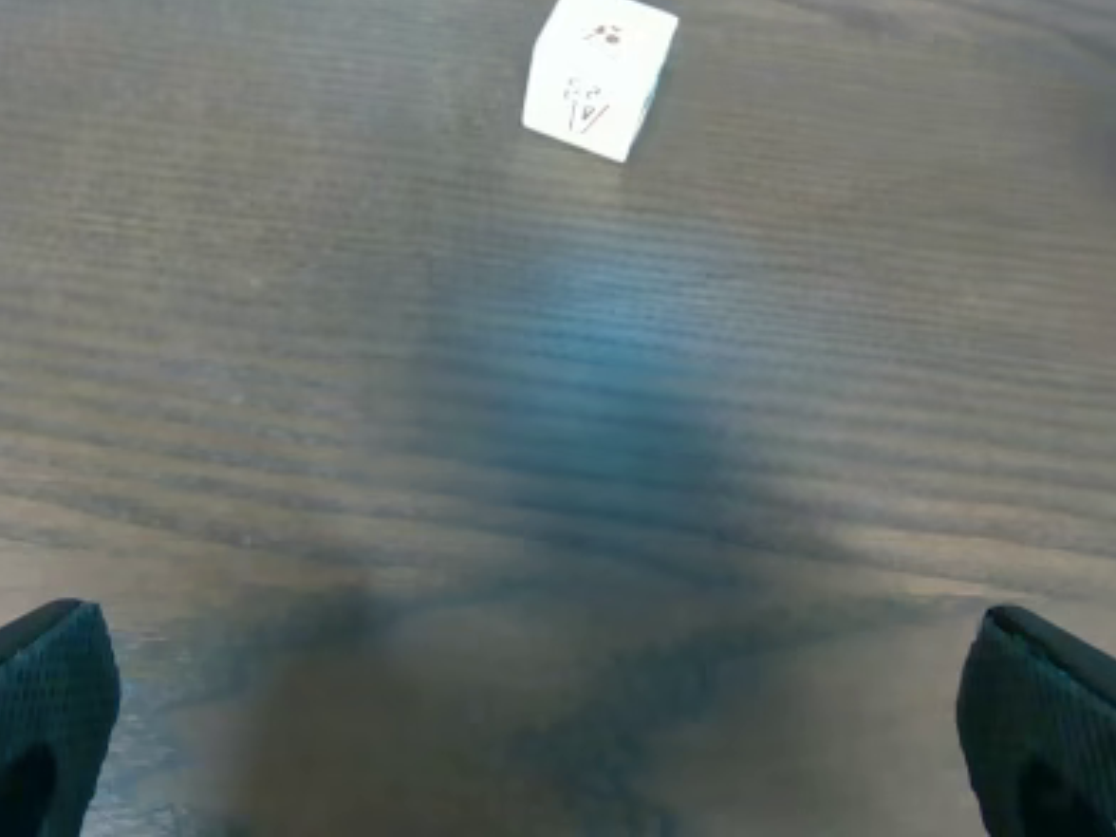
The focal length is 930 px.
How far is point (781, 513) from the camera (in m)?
0.206
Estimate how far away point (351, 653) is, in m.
0.179
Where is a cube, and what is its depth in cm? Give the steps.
Location: (610, 35)
Edges: (536, 48), (654, 91)
Size in pixels = sqrt((654 - 536)**2 + (91 - 48)**2) = 126 px
Actual size ~ 3.1 cm
Depth = focal length * actual size / size in pixels = 930 * 3.1 / 126 = 22.9 cm
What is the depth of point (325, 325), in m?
0.215
